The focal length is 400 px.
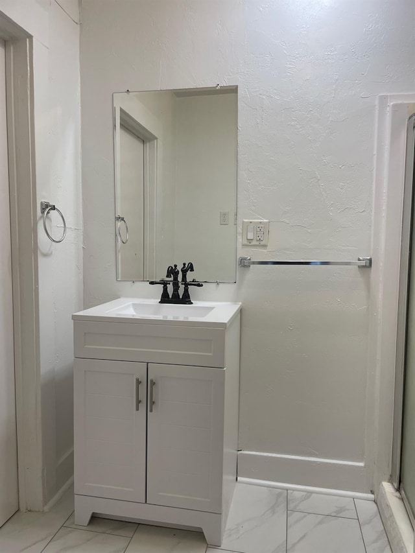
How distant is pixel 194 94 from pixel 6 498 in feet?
5.96

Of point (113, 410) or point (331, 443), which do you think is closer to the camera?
point (113, 410)

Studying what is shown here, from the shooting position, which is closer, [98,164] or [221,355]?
[221,355]

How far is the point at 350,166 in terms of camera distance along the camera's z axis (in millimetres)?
1653

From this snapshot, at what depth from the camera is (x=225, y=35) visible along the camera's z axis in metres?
1.70

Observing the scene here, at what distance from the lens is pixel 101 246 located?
1.87m

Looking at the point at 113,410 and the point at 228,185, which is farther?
the point at 228,185

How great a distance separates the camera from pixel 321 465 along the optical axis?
1.74 metres

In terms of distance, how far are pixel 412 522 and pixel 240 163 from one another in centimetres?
152

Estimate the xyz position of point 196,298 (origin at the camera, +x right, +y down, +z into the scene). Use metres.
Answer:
(-0.05, 0.10, 1.82)

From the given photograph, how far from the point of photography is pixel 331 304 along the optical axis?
1710mm

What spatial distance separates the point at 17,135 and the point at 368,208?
142 cm

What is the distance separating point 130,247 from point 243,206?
0.56 metres

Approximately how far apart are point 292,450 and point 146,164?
4.76 ft

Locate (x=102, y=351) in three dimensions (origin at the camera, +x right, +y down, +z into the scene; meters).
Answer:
(-0.38, 0.27, 1.44)

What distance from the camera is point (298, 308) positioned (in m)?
1.74

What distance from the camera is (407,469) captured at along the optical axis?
59.6 inches

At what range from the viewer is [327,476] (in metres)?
1.73

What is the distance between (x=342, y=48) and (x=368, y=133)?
1.19ft

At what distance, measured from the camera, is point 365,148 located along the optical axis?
1639 millimetres

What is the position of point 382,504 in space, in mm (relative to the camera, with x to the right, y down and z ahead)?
(696, 903, 1575)
